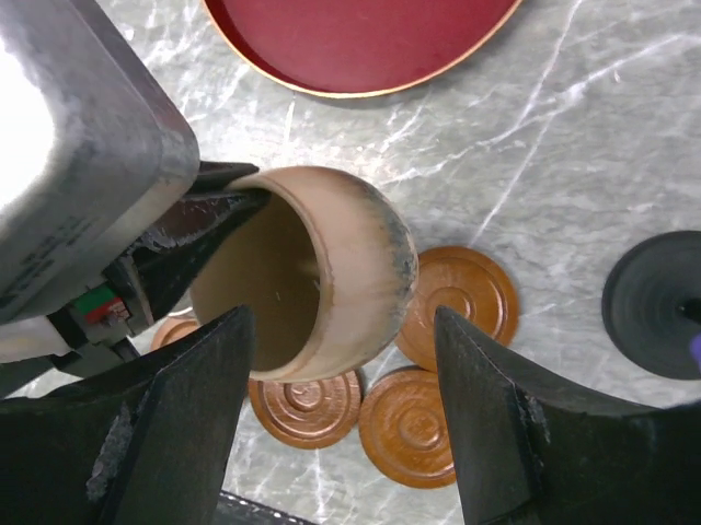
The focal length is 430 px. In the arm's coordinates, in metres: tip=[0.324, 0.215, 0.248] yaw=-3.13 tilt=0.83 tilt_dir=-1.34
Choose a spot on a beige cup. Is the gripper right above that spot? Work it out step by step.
Beige cup: pixel (322, 265)
Where the gripper would land: (355, 305)
Error right in the picture ~ -0.010 m
Error up in the picture ~ 0.016 m
Picture right, in the arm's axes = (cos(yaw), sin(yaw)) = (cos(-3.13), sin(-3.13)) = (-1.000, -0.012)
Picture up, in the arm's axes = (-sin(yaw), cos(yaw)) = (0.012, -1.000)
Move = error right * picture right + error up * picture up = -0.010 * (-1.000, -0.012) + 0.016 * (0.012, -1.000) = (0.010, -0.016) m
Goal = tip + move = (0.324, 0.215) + (0.010, -0.016) = (0.334, 0.199) m
Length of the move = sqrt(0.010**2 + (-0.016)**2) = 0.019 m
Lined up (within 0.02 m)? 0.019 < 0.02, so yes
